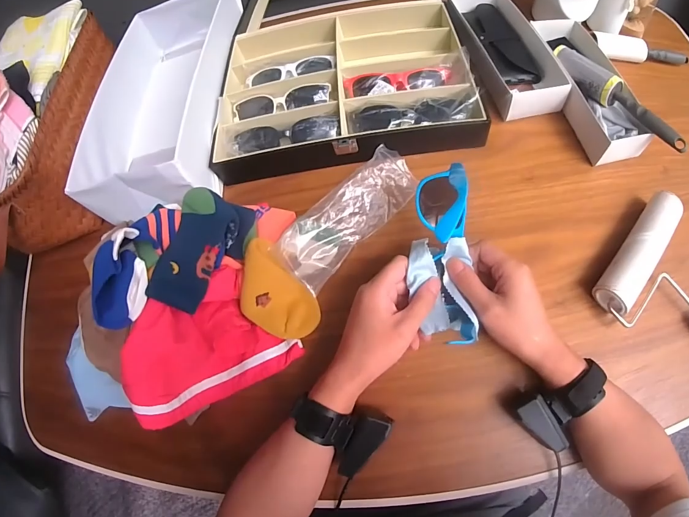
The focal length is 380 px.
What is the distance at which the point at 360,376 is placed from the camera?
319 millimetres

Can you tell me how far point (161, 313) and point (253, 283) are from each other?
0.336 ft

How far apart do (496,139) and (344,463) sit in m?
0.415

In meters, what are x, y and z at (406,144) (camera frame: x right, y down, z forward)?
(0.071, -0.131, 0.418)

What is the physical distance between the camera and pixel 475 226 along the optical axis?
400 millimetres

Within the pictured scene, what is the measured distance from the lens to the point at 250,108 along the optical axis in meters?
0.490

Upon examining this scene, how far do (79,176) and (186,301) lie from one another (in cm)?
27.3

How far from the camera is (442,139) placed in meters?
0.411

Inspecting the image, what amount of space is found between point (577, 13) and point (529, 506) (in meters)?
0.750

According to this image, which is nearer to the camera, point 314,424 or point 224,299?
point 314,424

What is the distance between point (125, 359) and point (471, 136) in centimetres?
44.6

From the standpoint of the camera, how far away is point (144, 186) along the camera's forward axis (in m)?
0.398

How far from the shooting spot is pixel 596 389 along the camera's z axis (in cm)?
26.9

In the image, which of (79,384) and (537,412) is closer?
(537,412)

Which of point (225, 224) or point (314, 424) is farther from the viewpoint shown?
point (225, 224)

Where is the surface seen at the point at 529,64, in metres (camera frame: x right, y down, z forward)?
(0.252, -0.268, 0.427)

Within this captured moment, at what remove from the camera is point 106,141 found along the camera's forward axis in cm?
48.4

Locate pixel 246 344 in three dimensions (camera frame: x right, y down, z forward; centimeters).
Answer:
(-10.8, 9.4, 39.5)

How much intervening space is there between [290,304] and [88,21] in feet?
1.969

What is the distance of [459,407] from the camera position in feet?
1.140

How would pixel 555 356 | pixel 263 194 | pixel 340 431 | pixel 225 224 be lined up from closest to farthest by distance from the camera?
1. pixel 555 356
2. pixel 340 431
3. pixel 225 224
4. pixel 263 194

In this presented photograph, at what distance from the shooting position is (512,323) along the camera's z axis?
300 millimetres

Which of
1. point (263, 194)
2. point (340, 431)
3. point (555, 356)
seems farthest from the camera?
point (263, 194)
